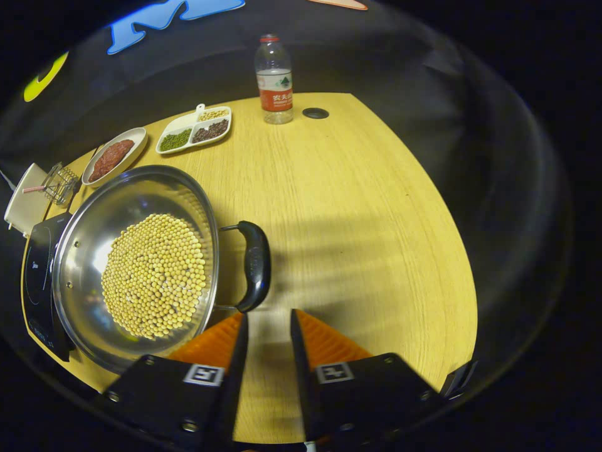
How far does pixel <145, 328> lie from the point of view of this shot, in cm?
Estimated at 15.5 cm.
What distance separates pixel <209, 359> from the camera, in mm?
It's 72 mm away.
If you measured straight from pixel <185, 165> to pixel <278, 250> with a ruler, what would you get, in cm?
approx 23.7 cm
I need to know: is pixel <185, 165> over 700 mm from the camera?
No.
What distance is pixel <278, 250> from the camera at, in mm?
Depth: 219 mm.
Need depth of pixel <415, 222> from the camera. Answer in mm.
Pixel <415, 222> sits about 242 mm away.
